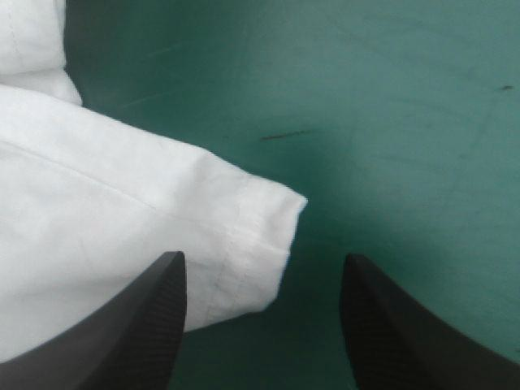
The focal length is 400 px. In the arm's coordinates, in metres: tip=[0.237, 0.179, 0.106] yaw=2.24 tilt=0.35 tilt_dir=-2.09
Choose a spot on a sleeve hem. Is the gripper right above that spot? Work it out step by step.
Sleeve hem: pixel (260, 236)
Where the gripper would land: (268, 269)
Error right in the picture ≈ -0.003 m
Error up in the picture ≈ 0.012 m
Picture right, in the arm's axes = (cos(yaw), sin(yaw)) = (cos(2.24), sin(2.24)) = (-0.620, 0.784)
Picture up, in the arm's axes = (-sin(yaw), cos(yaw)) = (-0.784, -0.620)
Move = error right * picture right + error up * picture up = -0.003 * (-0.620, 0.784) + 0.012 * (-0.784, -0.620) = (-0.008, -0.010) m
Goal = tip + move = (0.237, 0.179) + (-0.008, -0.010) = (0.229, 0.169) m
Length of the move = sqrt((-0.008)^2 + (-0.010)^2) = 0.013 m
Lined up (within 0.02 m)? 0.013 < 0.02, so yes
